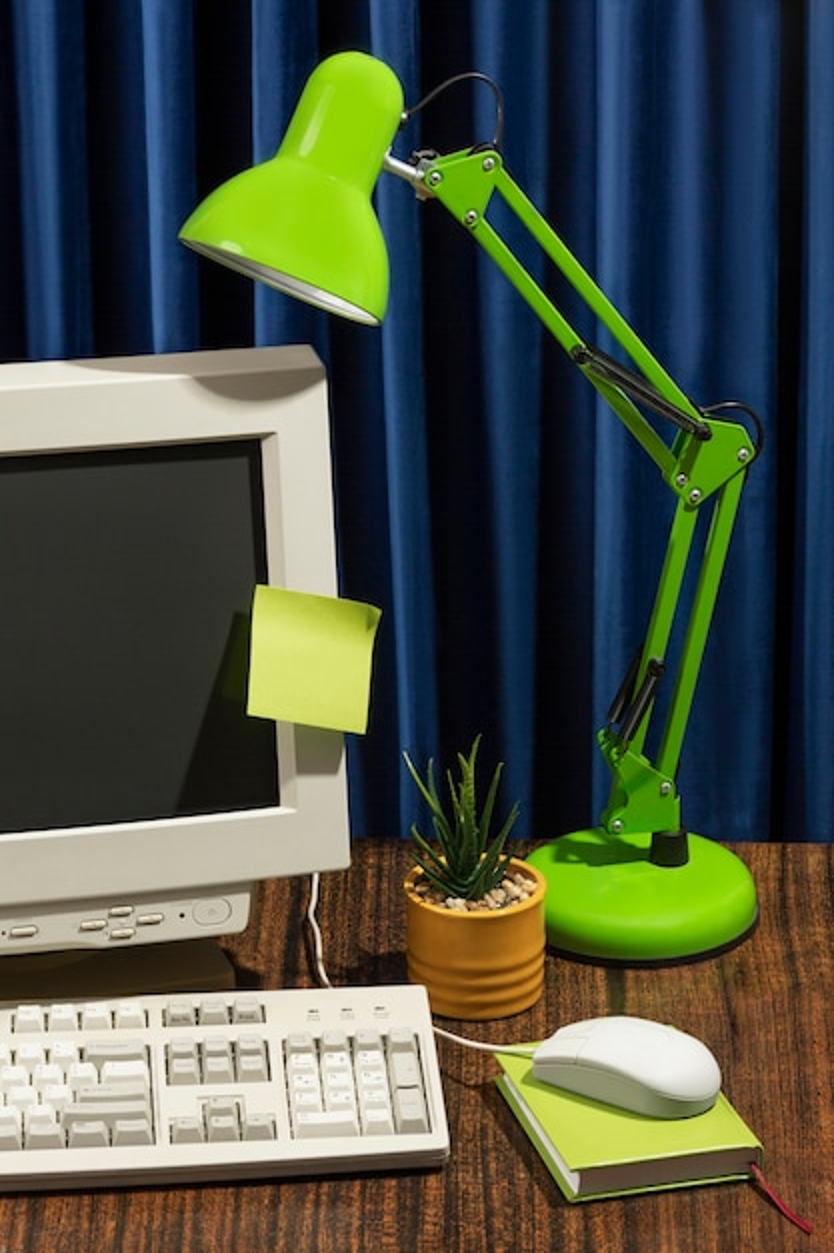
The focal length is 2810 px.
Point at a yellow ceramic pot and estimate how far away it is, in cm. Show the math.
Position in the image: (477, 953)
Opposite edges: (407, 949), (543, 955)
Span in the image = √((543 − 407)² + (955 − 949)²) = 136 px
Physical span ≈ 8.3 cm
Depth = focal length × physical span / span in the image = 2810 × 8.3 / 136 = 171.5 cm
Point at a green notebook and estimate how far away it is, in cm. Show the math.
Position in the image: (625, 1139)
Opposite edges: (515, 1113), (759, 1165)
Span in the image = √((759 − 515)² + (1165 − 1113)²) = 249 px
Physical span ≈ 13.8 cm
Depth = focal length × physical span / span in the image = 2810 × 13.8 / 249 = 155.7 cm
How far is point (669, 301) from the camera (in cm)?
209.3
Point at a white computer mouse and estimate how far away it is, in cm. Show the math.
Position in the image: (631, 1065)
Opposite edges: (537, 1049), (721, 1083)
Span in the image = √((721 − 537)² + (1083 − 1049)²) = 187 px
Physical span ≈ 10.5 cm
Depth = focal length × physical span / span in the image = 2810 × 10.5 / 187 = 157.8 cm
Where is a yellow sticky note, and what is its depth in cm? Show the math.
Position in the image: (311, 659)
Opposite edges: (281, 587), (337, 729)
Span in the image = √((337 − 281)² + (729 − 587)²) = 153 px
Physical span ≈ 9.1 cm
Depth = focal length × physical span / span in the image = 2810 × 9.1 / 153 = 167.1 cm
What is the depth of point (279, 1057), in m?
1.606
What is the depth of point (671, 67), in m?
2.048
